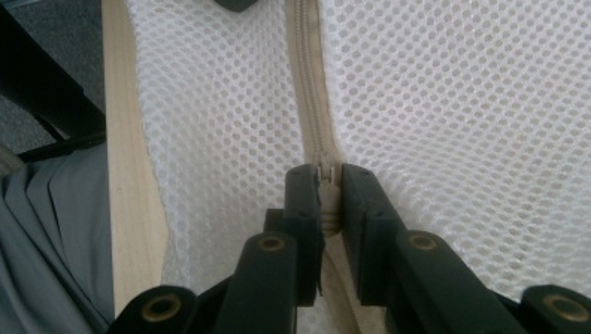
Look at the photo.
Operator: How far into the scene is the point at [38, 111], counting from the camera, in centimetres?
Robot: 32.7 centimetres.
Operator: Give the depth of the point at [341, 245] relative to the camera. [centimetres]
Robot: 9.2 centimetres.
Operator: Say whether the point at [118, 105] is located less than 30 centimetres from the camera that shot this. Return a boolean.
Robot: True
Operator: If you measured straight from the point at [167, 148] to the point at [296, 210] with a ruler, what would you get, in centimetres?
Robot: 4.9 centimetres.
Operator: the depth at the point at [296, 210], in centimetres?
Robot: 7.3 centimetres.
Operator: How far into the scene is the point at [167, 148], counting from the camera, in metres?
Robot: 0.099 metres.
